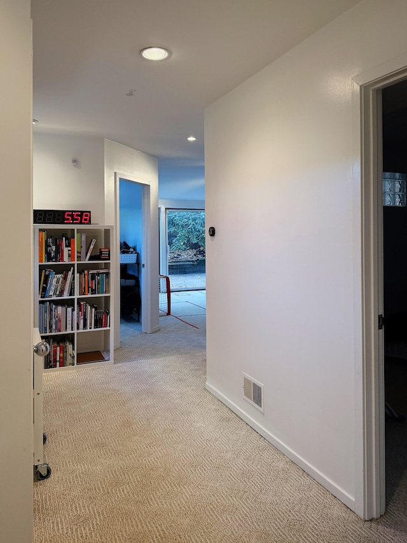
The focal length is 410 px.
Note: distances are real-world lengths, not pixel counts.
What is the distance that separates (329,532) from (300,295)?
118 cm

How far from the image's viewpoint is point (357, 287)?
1.97 m

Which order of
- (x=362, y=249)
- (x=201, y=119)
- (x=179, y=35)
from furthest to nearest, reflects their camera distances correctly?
1. (x=201, y=119)
2. (x=179, y=35)
3. (x=362, y=249)

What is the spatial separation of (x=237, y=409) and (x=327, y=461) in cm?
103

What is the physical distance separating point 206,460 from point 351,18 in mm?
2531

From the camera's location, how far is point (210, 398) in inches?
137

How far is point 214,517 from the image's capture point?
6.50ft

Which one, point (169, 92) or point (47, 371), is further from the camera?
point (47, 371)

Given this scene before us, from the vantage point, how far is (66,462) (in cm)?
247

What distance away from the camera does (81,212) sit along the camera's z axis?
4520 millimetres

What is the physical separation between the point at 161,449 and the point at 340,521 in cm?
115

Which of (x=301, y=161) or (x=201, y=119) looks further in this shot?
(x=201, y=119)

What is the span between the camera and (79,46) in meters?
2.43

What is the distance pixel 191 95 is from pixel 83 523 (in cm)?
295

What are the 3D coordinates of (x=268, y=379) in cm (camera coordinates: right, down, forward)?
(44, 73, 276)

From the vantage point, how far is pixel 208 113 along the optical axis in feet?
11.6

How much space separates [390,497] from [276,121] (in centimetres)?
225

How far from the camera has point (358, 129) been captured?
1.93 m

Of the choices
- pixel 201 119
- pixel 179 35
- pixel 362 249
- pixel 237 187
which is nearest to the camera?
pixel 362 249

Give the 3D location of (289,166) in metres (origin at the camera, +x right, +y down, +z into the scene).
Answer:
(0.52, -0.63, 2.48)

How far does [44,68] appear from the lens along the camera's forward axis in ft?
9.09

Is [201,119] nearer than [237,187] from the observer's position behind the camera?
No

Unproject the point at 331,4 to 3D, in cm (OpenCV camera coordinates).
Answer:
(61, -128, 195)
